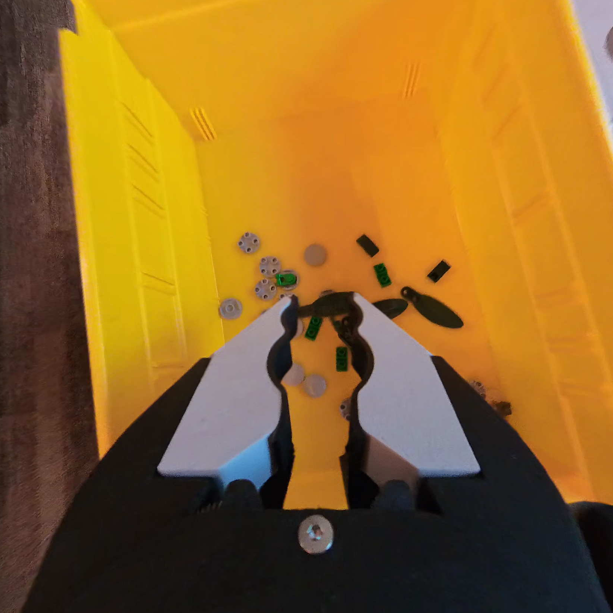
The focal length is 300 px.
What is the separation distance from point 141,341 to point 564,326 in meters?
0.202

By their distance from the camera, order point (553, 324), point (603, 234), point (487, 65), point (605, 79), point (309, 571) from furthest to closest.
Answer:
point (605, 79)
point (487, 65)
point (553, 324)
point (603, 234)
point (309, 571)

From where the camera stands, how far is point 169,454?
0.067m

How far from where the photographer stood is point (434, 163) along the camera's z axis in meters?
0.223

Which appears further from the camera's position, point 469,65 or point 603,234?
point 469,65

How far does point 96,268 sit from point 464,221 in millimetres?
217

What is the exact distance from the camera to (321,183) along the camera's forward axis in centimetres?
23.1

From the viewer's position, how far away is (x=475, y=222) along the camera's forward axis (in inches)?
7.70

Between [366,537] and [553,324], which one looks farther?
[553,324]

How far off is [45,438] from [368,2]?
128.9cm

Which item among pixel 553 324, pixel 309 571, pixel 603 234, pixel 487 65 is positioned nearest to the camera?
pixel 309 571

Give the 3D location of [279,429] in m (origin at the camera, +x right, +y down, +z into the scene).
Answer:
(-0.006, 0.030, 0.072)

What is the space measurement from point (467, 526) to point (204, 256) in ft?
0.688

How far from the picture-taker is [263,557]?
0.045 meters

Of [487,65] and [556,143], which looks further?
[487,65]

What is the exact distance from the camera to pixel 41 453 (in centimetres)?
95.8

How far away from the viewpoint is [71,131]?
138mm

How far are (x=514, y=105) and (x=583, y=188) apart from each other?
6.0 cm

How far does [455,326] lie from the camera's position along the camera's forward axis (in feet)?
0.649

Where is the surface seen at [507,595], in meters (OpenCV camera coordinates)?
(0.029, 0.042, 0.039)

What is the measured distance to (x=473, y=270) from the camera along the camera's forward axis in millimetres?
205

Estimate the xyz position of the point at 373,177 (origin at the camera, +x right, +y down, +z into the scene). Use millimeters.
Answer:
(51, -95, 227)

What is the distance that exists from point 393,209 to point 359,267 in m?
0.050
